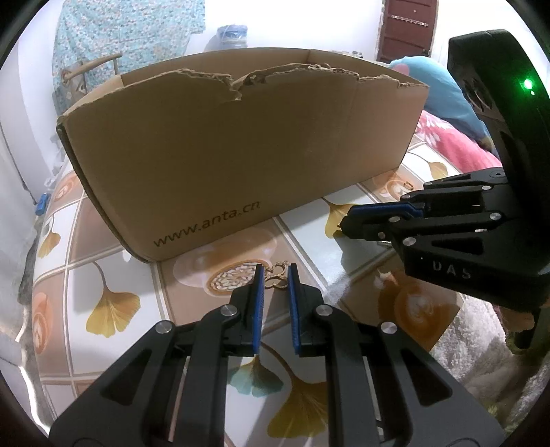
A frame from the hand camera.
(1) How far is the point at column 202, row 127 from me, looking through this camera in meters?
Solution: Somewhere near 0.08 meters.
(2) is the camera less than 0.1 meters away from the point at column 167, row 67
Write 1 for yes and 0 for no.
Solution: 0
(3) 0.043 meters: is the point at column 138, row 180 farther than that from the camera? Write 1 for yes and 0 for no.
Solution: 1
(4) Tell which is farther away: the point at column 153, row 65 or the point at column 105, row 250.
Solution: Probably the point at column 153, row 65.
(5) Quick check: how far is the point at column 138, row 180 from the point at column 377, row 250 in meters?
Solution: It comes to 0.16 meters.
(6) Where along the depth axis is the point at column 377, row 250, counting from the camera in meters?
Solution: Approximately 0.15 meters.
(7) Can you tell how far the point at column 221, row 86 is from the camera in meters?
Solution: Close to 0.07 meters.
